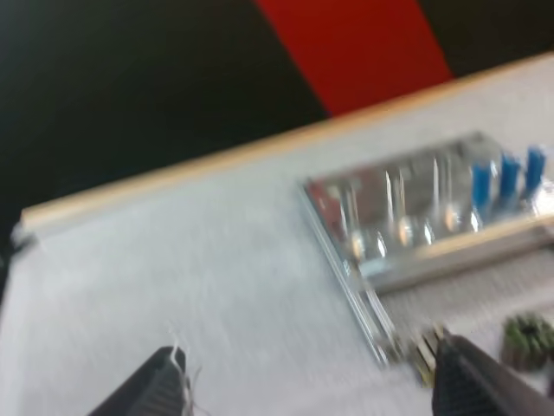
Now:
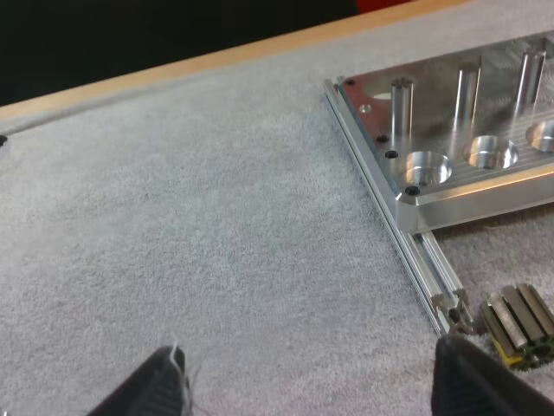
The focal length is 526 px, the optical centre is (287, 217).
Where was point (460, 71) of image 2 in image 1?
[388, 179]
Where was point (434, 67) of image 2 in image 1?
[376, 171]
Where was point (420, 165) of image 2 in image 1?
[364, 245]
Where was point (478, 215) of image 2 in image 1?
[408, 278]
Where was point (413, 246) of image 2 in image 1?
[361, 303]
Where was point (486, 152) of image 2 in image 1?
[412, 233]
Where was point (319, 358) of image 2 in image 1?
[293, 388]
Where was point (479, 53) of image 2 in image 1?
[410, 158]
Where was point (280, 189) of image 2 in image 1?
[262, 265]
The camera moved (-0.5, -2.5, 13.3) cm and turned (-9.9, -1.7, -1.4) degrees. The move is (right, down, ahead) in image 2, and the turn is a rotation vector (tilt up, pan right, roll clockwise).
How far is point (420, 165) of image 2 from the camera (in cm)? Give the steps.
In image 1: (364, 245)
Lens distortion: small
With the camera's turn undone = (364, 245) rotated by (9.9, 1.7, 1.4) degrees = (381, 156)
Shift in x = 381 - 420 = -39 px
Pixels from centre = 381 - 287 = 94 px
Depth = (focal length * move right - pixels from centre * move ahead) / shift = (526 * (-0.5) - 94 * 13.3) / (-39) = (-263 - 1250.2) / (-39) = -1513.2 / (-39) = 38.8 cm
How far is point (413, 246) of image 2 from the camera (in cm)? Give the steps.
In image 1: (361, 303)
Lens distortion: small
With the camera's turn undone = (361, 303) rotated by (9.9, 1.7, 1.4) degrees = (375, 213)
Shift in x = 375 - 413 = -38 px
Pixels from centre = 375 - 287 = 88 px
Depth = (focal length * move right - pixels from centre * move ahead) / shift = (526 * (-0.5) - 88 * 13.3) / (-38) = (-263 - 1170.4) / (-38) = -1433.4 / (-38) = 37.7 cm
